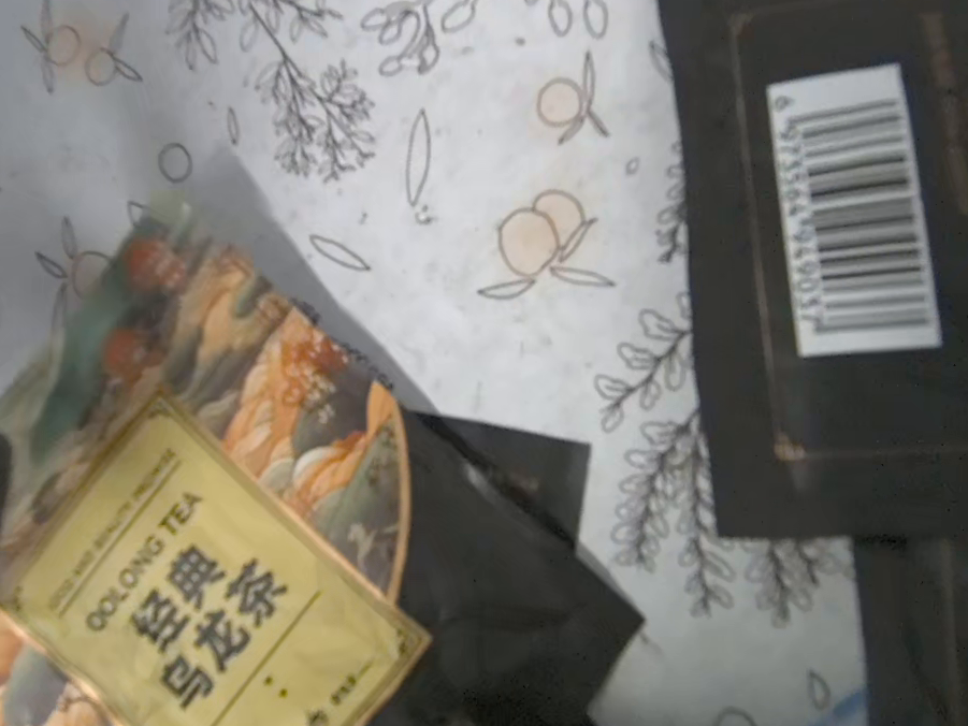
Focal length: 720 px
Would a gripper starting at the left edge of the image have less or more risk of hitting the barcode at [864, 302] than one at the right edge? Answer: less
Is the barcode lost if only the right half of the frame is kept? Answer: no
